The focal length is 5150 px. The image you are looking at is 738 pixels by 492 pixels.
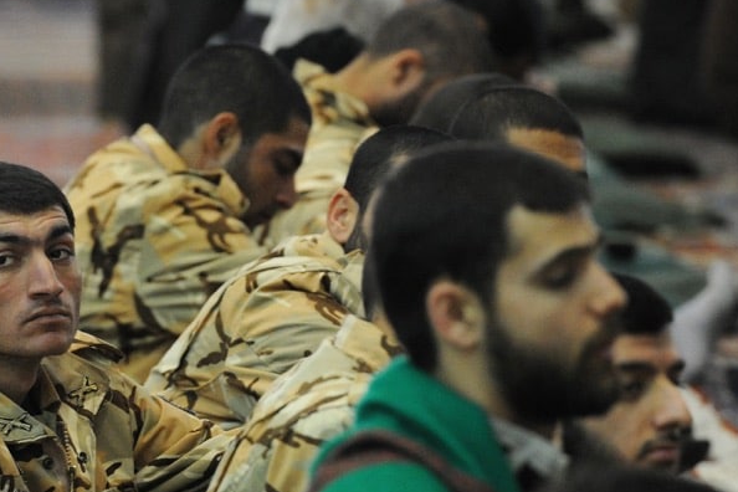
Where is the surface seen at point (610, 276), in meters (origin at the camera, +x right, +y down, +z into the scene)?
(0.24, 0.03, 5.14)

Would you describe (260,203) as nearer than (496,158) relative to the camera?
No

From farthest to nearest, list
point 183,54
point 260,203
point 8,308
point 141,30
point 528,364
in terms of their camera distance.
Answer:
1. point 141,30
2. point 183,54
3. point 260,203
4. point 8,308
5. point 528,364

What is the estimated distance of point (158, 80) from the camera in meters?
17.7

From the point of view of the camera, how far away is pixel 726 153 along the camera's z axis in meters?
21.3

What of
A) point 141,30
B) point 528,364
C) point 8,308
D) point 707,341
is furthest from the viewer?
point 141,30

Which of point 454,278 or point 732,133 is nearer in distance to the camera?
point 454,278

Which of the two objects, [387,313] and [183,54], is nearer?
[387,313]

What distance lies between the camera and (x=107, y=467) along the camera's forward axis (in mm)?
7206

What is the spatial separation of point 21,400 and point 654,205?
9.87 m

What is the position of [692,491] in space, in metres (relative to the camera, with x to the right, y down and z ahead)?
(0.26, 0.20, 4.17)

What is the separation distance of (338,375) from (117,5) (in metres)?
15.9

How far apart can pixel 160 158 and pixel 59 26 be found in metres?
21.5

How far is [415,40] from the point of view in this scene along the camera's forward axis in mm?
10623

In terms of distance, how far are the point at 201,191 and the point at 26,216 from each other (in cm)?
232

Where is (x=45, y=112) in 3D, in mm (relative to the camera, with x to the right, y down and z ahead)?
(-1514, -625, 24088)

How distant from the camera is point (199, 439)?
7.37m

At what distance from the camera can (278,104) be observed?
937 centimetres

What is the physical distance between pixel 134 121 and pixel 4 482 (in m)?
11.5

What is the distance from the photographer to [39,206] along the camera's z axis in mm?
7059

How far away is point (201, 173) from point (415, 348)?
179 inches

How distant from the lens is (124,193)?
30.6ft

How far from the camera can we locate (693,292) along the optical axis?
1389 cm
